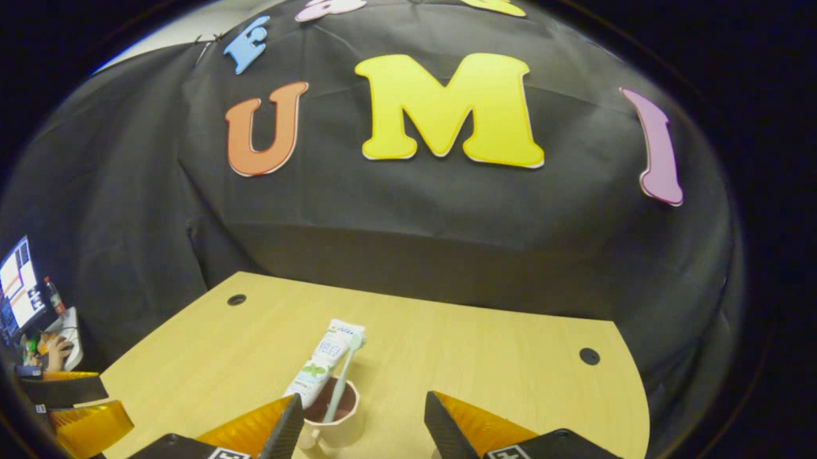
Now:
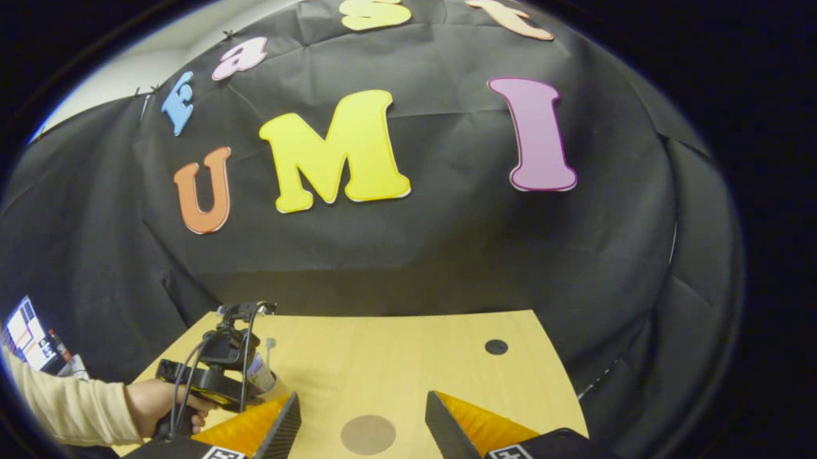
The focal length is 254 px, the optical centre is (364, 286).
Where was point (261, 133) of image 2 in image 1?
[358, 69]
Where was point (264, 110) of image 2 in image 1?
[364, 48]
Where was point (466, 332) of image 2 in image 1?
[561, 336]
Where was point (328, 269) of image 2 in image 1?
[419, 238]
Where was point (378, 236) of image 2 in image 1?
[494, 207]
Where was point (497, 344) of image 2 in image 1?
[590, 353]
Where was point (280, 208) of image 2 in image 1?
[368, 153]
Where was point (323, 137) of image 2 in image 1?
[443, 83]
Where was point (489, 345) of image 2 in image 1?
[583, 353]
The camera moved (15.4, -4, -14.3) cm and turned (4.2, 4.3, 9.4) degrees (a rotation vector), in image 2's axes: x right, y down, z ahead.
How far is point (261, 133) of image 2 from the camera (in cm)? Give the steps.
Same point in image 1: (358, 69)
Lens distortion: too large to triangulate
Depth by eye ≈ 54.2 cm
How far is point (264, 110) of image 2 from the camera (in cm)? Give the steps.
Same point in image 1: (364, 48)
Lens distortion: too large to triangulate
Depth by eye ≈ 50.4 cm
